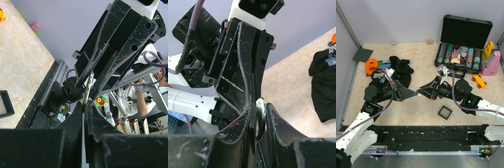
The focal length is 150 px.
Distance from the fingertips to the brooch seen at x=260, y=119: 0.8 inches.
